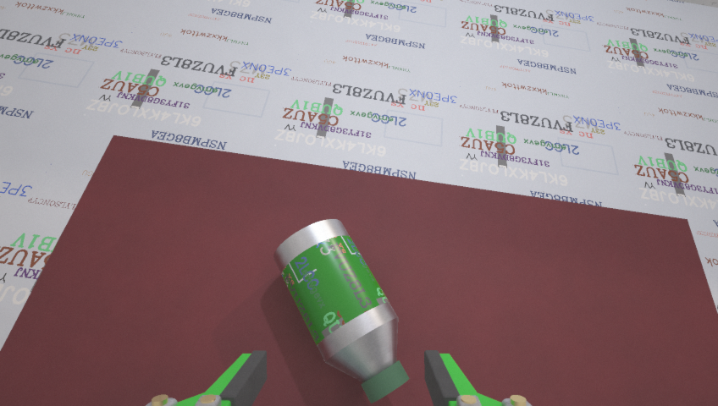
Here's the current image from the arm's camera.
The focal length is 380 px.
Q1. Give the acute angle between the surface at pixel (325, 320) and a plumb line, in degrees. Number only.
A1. 51

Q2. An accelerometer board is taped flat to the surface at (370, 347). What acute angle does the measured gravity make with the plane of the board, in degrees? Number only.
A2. 55

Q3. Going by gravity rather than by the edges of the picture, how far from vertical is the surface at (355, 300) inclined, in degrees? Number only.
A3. 83

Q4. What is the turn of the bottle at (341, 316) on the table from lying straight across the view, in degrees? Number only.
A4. 60

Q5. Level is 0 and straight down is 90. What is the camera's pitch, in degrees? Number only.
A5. 62

